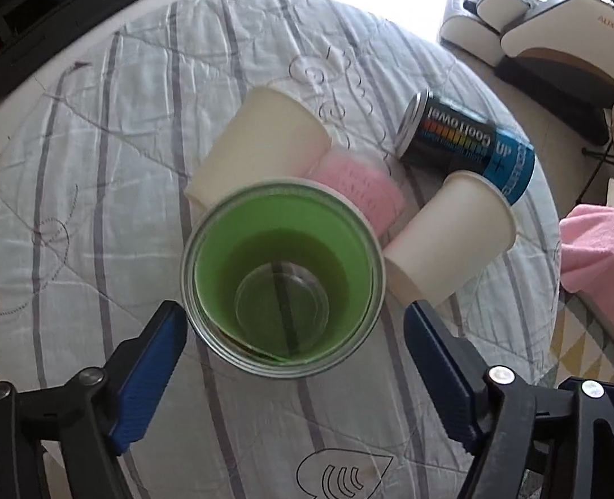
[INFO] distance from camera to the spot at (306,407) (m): 0.22
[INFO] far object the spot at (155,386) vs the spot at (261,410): spot at (261,410)
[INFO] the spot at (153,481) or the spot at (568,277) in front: spot at (153,481)
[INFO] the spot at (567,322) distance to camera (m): 0.63
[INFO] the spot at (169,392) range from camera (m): 0.21
